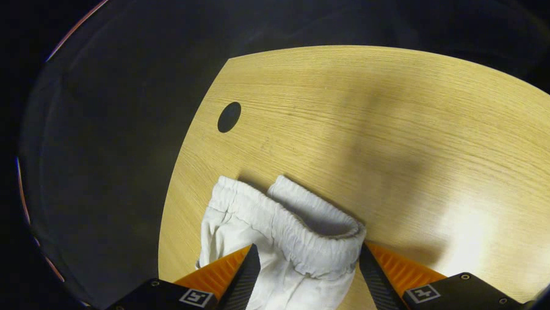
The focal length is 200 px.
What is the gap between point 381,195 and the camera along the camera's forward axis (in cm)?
13.8

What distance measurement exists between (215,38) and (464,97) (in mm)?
472

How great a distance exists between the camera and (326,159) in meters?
0.181

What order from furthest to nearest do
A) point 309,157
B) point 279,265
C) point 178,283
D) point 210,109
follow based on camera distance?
point 210,109 → point 309,157 → point 279,265 → point 178,283

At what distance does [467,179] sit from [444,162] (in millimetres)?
27

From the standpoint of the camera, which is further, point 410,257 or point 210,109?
point 210,109

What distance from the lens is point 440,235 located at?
95 millimetres

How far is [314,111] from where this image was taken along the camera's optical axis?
0.692 ft

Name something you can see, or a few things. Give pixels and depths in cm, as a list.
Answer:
- trousers (278,258): 15.2 cm
- gathered waistband (303,228): 14.2 cm
- worktop (400,124): 14.6 cm

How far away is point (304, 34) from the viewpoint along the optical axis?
42.5cm

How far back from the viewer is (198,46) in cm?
34.7

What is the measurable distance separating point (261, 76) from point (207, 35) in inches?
8.25

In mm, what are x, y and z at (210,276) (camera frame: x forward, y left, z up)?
(91, 42, -79)

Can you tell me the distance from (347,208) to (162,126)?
0.386m

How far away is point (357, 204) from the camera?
148 mm

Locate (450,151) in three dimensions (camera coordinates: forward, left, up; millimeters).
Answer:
(110, -139, 5)

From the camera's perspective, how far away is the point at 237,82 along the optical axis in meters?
0.349

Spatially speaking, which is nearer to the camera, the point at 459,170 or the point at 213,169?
the point at 459,170
